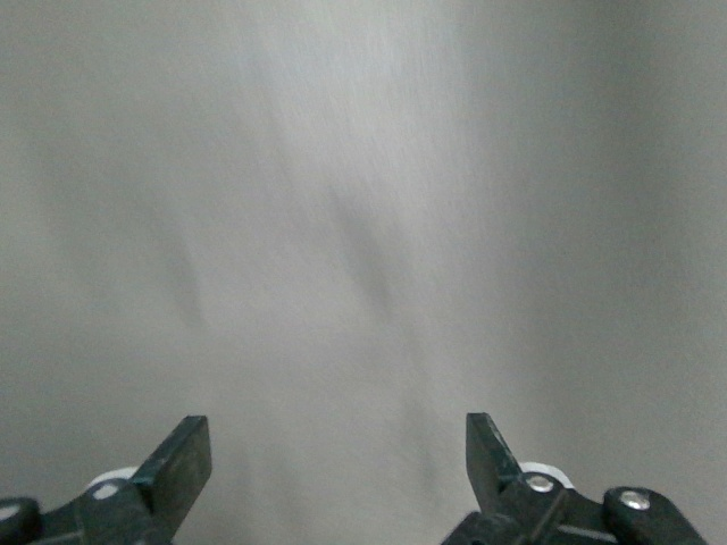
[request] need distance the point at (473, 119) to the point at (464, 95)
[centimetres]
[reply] 1.3 cm
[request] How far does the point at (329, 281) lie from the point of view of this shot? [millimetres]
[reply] 222 mm
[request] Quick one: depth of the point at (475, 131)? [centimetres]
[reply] 22.2 cm
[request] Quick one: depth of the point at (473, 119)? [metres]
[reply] 0.222 m
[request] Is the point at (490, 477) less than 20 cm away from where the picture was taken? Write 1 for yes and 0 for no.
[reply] 1
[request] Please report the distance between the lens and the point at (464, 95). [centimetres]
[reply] 22.1 cm
